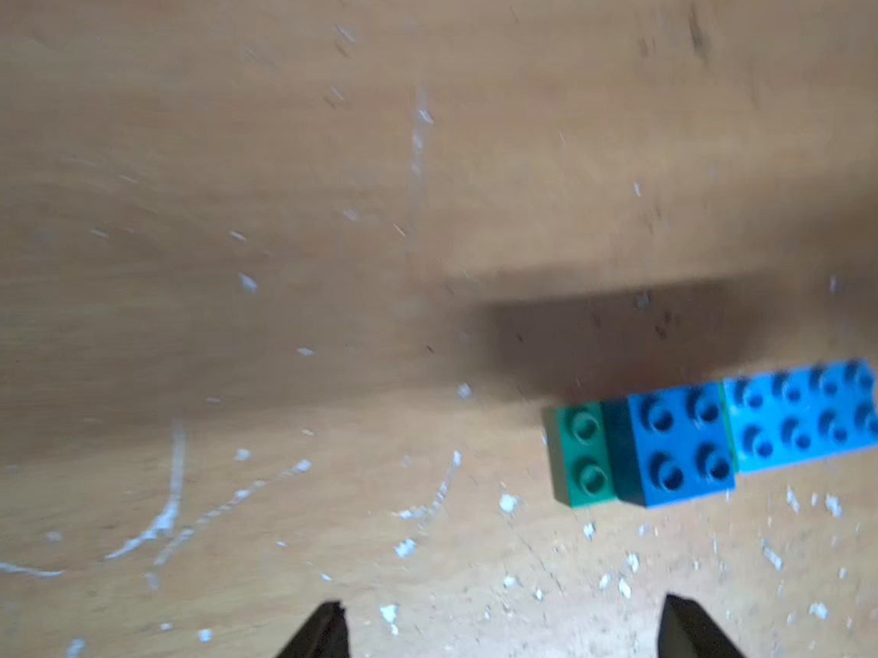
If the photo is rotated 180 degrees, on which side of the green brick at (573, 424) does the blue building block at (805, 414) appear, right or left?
left

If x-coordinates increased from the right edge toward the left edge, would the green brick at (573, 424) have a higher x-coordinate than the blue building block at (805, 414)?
yes

